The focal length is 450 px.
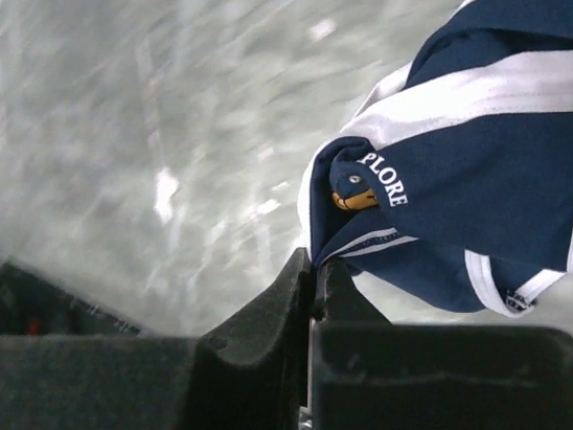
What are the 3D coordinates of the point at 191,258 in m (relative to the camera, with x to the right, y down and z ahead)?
(-0.060, 0.028, 0.301)

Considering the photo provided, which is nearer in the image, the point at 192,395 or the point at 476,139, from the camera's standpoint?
the point at 192,395

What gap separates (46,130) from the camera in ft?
1.153

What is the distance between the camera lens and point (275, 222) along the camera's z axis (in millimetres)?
245

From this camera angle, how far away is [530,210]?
0.427 feet

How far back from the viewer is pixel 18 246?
0.459 m

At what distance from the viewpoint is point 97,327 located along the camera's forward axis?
41.2cm

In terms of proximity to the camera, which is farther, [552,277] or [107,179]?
[107,179]

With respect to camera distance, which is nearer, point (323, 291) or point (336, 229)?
point (323, 291)

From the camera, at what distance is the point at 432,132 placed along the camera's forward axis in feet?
0.429

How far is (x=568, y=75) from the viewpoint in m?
0.117

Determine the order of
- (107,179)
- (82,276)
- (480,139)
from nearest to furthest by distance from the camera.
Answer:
1. (480,139)
2. (107,179)
3. (82,276)

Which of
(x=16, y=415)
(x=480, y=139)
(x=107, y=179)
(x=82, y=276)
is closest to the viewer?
(x=16, y=415)

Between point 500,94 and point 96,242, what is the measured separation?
12.76 inches

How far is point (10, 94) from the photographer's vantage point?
1.196ft

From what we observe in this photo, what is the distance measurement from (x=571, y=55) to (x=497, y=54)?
0.79 inches

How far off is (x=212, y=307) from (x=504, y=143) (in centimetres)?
22.7

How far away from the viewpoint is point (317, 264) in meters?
0.128

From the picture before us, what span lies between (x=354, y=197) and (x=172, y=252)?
0.201 m

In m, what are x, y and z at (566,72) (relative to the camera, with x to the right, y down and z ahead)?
(0.078, -0.040, 0.117)

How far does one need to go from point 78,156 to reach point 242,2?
0.619ft

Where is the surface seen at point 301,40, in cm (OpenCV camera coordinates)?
(0.7, -7.6, 19.7)

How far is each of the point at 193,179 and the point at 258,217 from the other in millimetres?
49
